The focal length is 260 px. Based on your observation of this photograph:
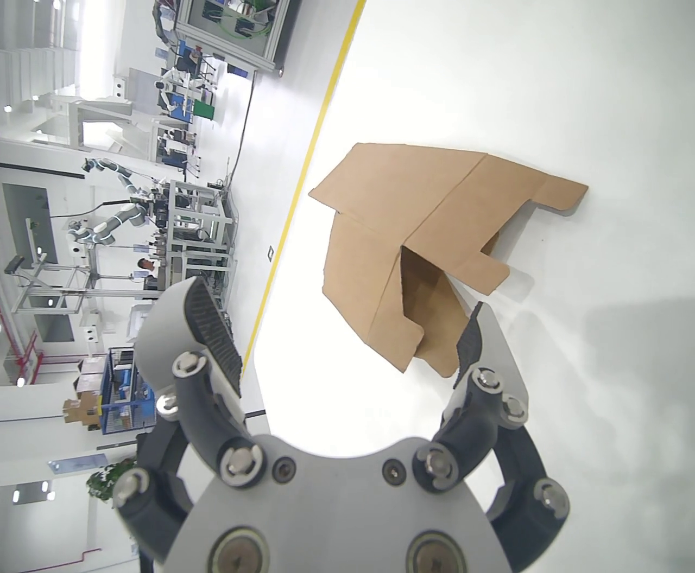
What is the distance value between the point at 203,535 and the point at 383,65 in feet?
1.162

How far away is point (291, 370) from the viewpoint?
0.414m

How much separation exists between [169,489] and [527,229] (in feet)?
0.652

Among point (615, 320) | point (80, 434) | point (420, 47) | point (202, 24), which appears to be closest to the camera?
point (615, 320)

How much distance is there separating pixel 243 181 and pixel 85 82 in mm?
6164

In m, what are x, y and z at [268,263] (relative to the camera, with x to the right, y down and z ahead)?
(-0.678, -0.252, 2.508)

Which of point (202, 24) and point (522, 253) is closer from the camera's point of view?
point (522, 253)

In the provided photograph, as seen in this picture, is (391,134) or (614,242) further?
(391,134)

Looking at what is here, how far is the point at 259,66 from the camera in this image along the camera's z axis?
2.235 meters

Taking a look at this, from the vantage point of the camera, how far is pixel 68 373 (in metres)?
4.835

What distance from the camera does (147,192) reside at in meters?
3.421

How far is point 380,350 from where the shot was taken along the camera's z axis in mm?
183

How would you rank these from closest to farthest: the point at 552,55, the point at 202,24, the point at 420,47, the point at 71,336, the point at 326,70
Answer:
1. the point at 552,55
2. the point at 420,47
3. the point at 326,70
4. the point at 202,24
5. the point at 71,336

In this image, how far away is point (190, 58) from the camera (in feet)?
18.152

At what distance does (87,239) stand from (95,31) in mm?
5893

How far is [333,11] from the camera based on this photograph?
1.600 meters

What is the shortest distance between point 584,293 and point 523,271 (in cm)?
3.2

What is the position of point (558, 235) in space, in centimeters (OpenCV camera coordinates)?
(12.0, -3.0, 13.5)

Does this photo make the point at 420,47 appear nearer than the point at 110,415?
Yes

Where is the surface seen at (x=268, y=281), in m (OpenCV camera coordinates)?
(-0.678, -0.084, 2.509)

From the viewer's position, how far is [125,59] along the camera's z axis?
5.178m

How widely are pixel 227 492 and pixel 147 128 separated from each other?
28.738 ft

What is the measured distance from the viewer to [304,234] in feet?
1.271
